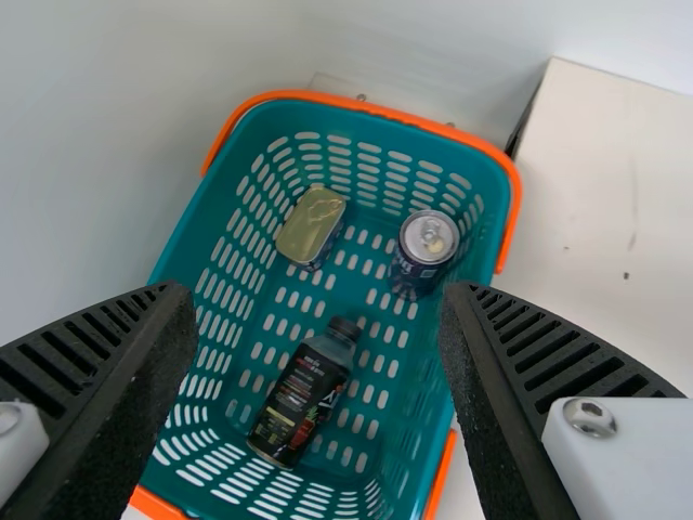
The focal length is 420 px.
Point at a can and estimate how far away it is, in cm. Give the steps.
Position in the image: (429, 235)
Endpoints: (398, 242), (445, 266)
Apparent size = √((445 - 398)² + (266 - 242)²) = 53 px
Actual size ≈ 4.9 cm
Depth = focal length × actual size / apparent size = 420 × 4.9 / 53 = 38.8 cm
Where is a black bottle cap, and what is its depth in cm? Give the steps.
Position in the image: (338, 324)
Endpoints: (330, 318), (359, 334)
Apparent size = √((359 - 330)² + (334 - 318)²) = 33 px
Actual size ≈ 3.6 cm
Depth = focal length × actual size / apparent size = 420 × 3.6 / 33 = 45.8 cm
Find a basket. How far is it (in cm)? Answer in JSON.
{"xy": [395, 163], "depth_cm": 45.4}
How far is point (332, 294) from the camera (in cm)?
53.5
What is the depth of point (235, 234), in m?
0.433
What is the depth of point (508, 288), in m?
0.388
